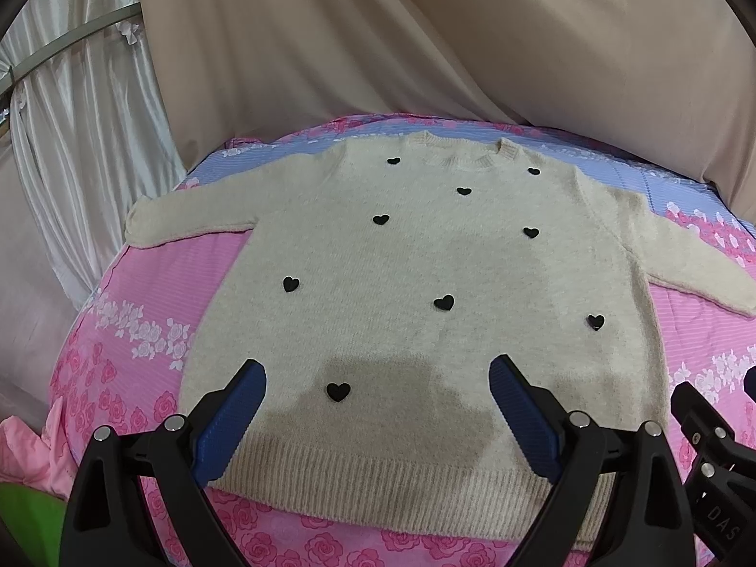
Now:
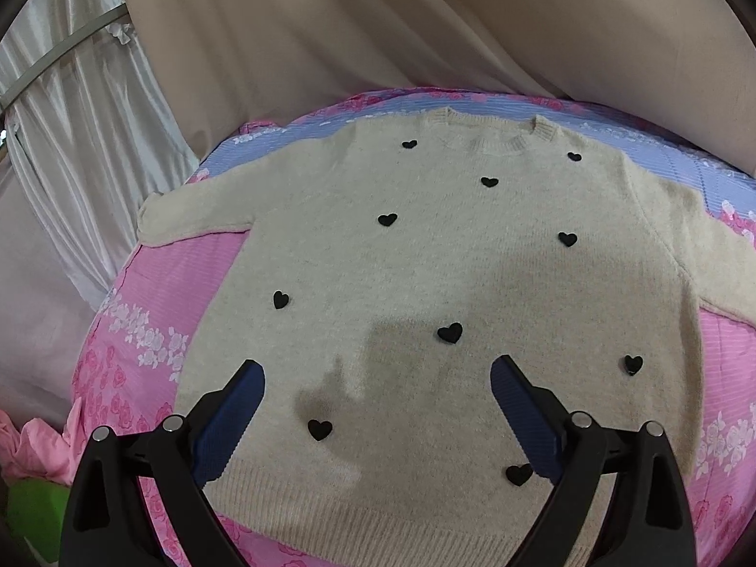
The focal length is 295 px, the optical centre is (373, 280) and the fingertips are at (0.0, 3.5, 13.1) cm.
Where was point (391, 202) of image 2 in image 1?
[382, 206]
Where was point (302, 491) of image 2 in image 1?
[326, 453]
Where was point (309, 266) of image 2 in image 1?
[314, 256]
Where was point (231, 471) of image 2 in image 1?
[248, 447]
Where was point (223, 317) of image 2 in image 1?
[233, 303]
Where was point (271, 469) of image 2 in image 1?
[292, 437]
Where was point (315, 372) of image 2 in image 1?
[329, 343]
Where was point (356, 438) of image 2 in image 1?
[373, 395]
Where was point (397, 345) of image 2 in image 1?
[400, 315]
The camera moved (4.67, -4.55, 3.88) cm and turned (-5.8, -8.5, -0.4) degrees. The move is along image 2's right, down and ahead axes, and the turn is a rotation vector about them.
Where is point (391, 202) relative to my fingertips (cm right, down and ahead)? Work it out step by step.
Match in image 1: (382, 206)
Lens distortion: small
Without the rotation = (382, 206) rotated by (5.8, 8.5, 0.4) degrees = (428, 172)
Shift in x = 428 - 391 = 37 px
Pixels from centre = 428 - 373 = 55 px
Depth = (focal length · move right - pixels from centre · move ahead) / shift = (295 · 4.67 - 55 · 3.88) / 37 = (1377.65 - 213.4) / 37 = 1164.25 / 37 = 31.5 cm
Right of the camera ≈ 2.0 cm
Down from the camera ≈ -8.6 cm
From the fingertips = (right, down, depth) - fingertips = (2.0, -8.6, 31.5) - (0.0, 3.5, 13.1) = (2.0, -12.1, 18.4) cm
Would the fingertips close on that exact spot? no
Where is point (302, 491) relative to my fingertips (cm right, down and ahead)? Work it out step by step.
Match in image 1: (326, 453)
Lens distortion: too large to triangulate
Depth ≈ 17.6 cm
Right of the camera ≈ -5.3 cm
Down from the camera ≈ 15.9 cm
From the fingertips = (right, down, depth) - fingertips = (-5.3, 15.9, 17.6) - (0.0, 3.5, 13.1) = (-5.3, 12.4, 4.5) cm
Would the fingertips close on that exact spot? no
